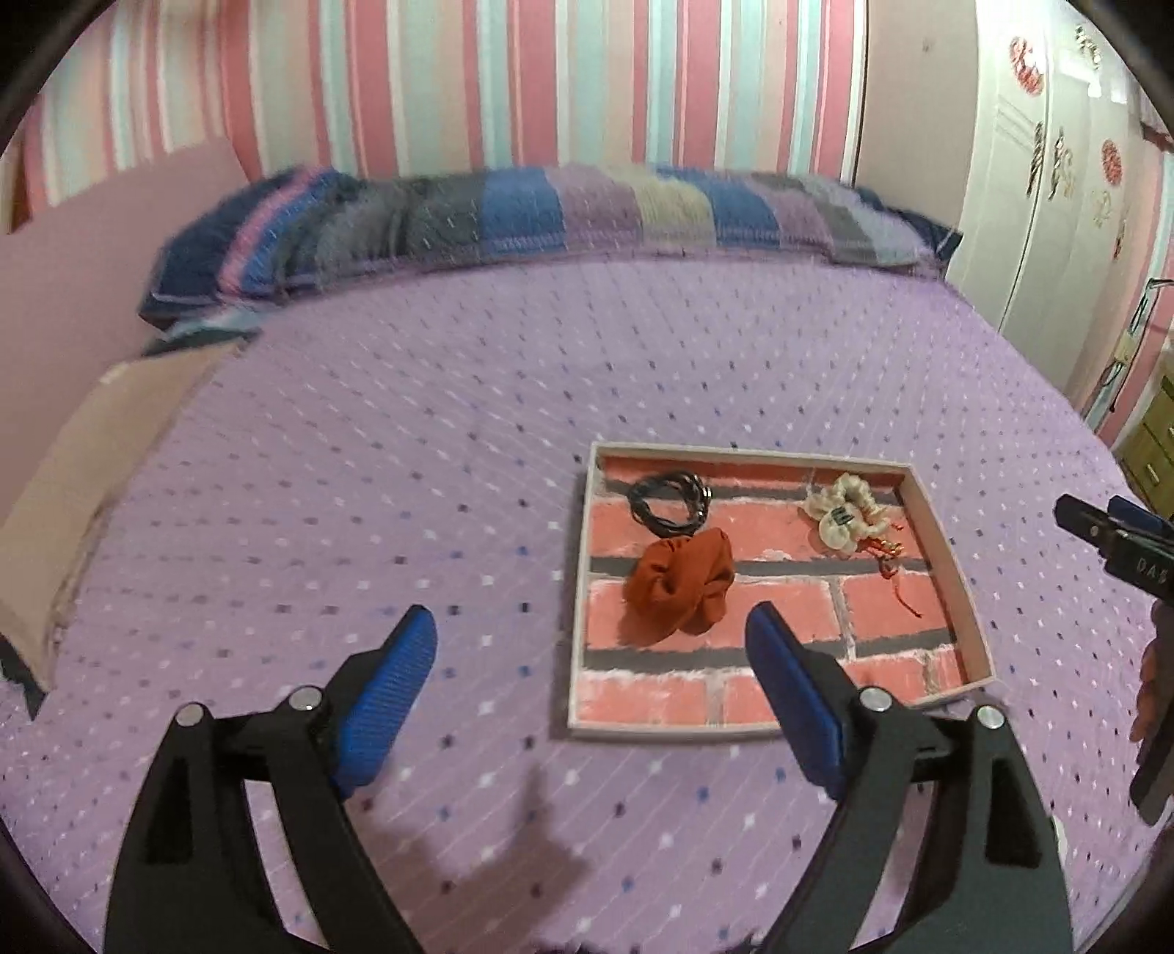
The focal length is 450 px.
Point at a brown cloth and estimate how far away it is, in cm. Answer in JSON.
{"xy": [679, 584], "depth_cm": 27.3}
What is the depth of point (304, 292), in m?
0.79
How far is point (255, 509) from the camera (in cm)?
38.6
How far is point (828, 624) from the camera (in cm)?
30.3
